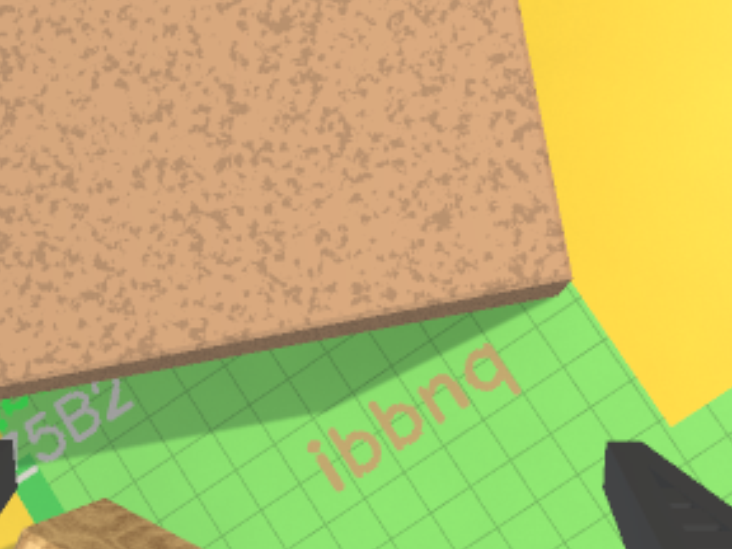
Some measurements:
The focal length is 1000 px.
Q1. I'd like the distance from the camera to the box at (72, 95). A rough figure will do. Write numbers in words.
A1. Fifteen centimetres.

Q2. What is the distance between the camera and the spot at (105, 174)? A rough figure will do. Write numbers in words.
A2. Fifteen centimetres.

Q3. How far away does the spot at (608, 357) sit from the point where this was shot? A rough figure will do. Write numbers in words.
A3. Eighteen centimetres.

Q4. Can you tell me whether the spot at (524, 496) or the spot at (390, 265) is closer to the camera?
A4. The spot at (390, 265).

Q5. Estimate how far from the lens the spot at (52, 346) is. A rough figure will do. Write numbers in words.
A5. Fourteen centimetres.

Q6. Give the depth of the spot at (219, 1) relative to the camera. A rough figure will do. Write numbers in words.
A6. Fourteen centimetres.

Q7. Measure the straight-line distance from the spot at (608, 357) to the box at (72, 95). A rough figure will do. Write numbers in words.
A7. Ten centimetres.

